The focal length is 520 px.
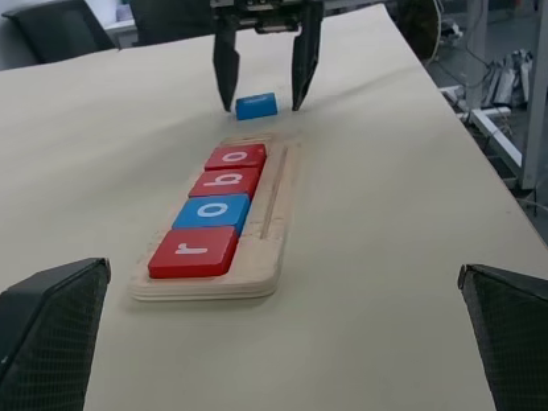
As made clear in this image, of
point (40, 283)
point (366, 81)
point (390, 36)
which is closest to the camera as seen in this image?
point (40, 283)

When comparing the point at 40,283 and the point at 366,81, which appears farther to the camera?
the point at 366,81

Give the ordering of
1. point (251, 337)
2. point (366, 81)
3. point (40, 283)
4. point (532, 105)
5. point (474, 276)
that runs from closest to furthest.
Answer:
1. point (40, 283)
2. point (474, 276)
3. point (251, 337)
4. point (366, 81)
5. point (532, 105)

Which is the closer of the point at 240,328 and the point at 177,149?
the point at 240,328

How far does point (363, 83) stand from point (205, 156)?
148 millimetres

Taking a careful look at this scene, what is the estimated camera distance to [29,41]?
1062 mm

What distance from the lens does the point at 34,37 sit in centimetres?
107.4

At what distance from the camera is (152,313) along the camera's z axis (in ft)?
0.60

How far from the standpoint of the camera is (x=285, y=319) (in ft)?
0.56

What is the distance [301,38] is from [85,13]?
1099 mm

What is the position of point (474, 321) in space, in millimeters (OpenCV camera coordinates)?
(39, 23, 100)

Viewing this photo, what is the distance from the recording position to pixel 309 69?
1.193 feet

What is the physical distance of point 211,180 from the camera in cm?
26.1

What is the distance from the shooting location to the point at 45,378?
0.219 feet

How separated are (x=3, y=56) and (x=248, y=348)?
1.09 metres

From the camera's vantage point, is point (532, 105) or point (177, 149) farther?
point (532, 105)

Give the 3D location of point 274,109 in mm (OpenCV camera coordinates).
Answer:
(0, -66, 364)

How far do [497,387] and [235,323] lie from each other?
9.8cm

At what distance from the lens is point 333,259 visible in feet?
0.65

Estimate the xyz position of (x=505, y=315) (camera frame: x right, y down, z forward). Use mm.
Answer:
(39, 18, 86)

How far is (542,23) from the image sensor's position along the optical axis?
4.932 feet

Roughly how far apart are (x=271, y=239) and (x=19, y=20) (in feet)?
3.47

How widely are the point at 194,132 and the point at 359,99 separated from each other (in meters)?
0.12
